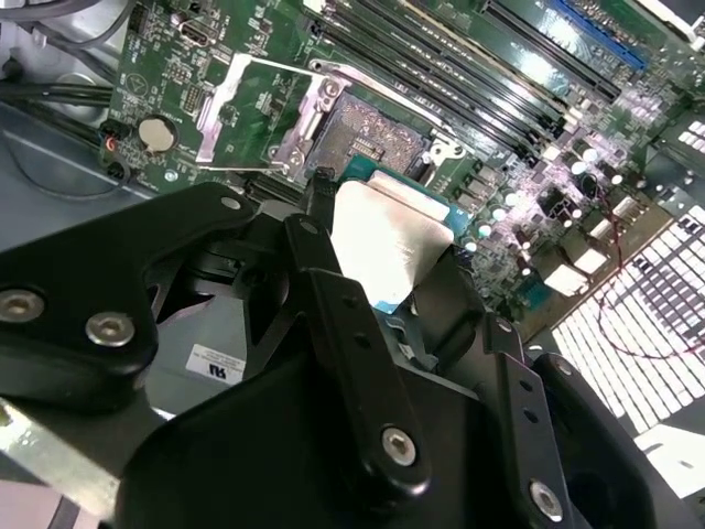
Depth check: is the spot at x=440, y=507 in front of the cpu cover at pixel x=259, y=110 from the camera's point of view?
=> Yes
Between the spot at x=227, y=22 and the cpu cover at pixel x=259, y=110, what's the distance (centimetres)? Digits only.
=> 4.7
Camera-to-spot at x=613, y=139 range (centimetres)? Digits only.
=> 25.3
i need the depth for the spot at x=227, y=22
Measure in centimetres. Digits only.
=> 22.5
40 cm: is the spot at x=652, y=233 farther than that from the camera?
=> No
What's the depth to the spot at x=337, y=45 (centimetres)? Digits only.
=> 22.9
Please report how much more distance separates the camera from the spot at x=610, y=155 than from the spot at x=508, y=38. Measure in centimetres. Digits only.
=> 3.6
